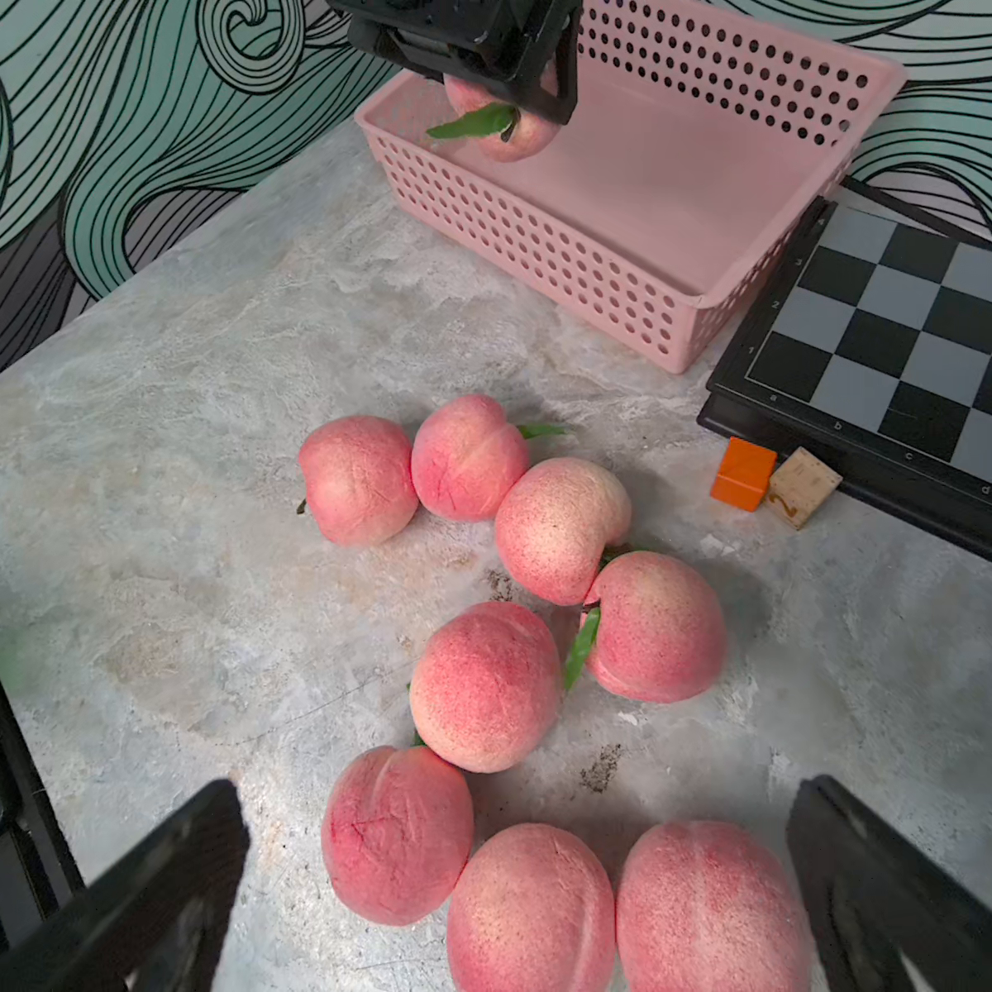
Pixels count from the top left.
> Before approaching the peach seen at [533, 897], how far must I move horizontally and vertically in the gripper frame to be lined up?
0.4in right / 6.2in down
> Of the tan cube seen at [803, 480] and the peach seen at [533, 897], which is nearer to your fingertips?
the peach
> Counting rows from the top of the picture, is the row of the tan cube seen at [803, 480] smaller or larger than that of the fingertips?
smaller
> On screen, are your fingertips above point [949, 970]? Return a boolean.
true
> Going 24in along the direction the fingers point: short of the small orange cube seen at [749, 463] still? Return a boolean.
false
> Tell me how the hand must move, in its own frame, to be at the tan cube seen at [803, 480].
6.8in right / 2.2in down / 9.4in forward
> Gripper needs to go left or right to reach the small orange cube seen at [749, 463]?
right
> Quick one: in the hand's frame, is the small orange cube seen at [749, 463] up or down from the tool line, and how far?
2.0in down
